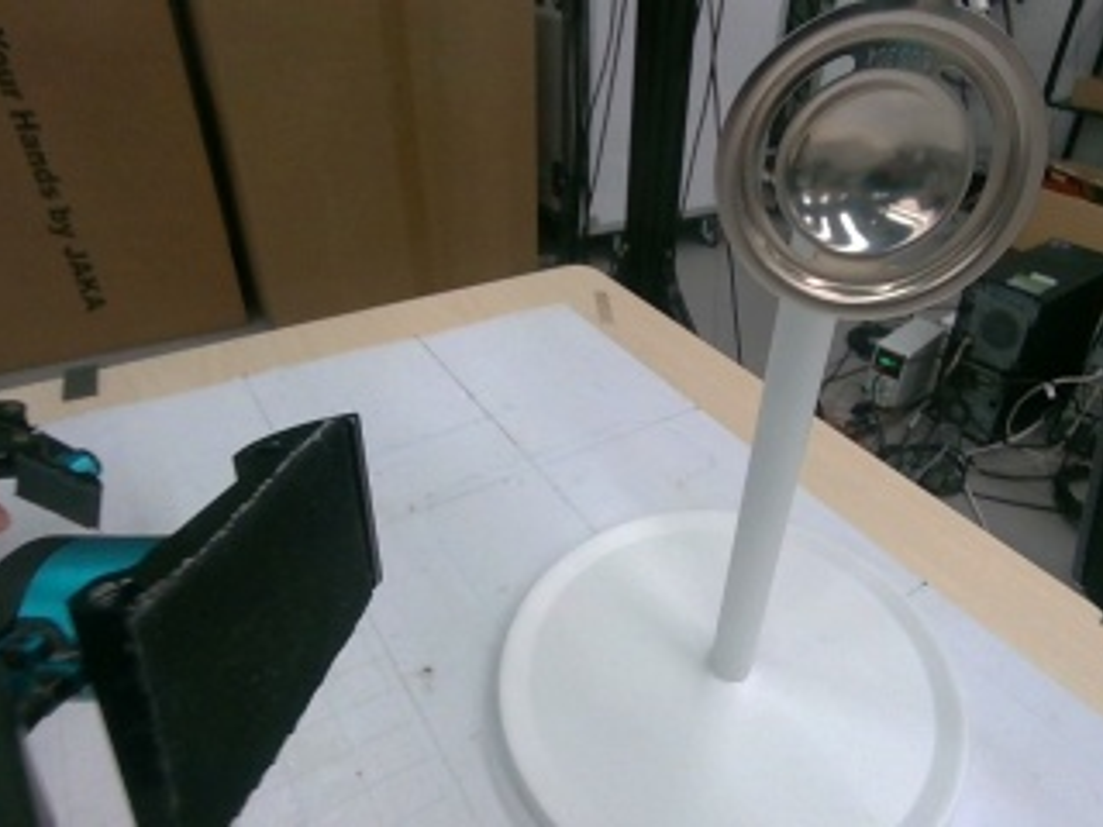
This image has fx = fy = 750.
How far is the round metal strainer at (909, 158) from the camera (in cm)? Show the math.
Actual size ≈ 7.3 cm
Edge pixels: (718, 158), (1042, 158)
Size in pixels = 1042 - 718 = 324 px
Depth = focal length · actual size / size in pixels = 750 · 7.3 / 324 = 16.9 cm
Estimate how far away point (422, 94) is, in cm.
170.8
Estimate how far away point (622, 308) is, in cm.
68.4
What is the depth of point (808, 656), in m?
0.34
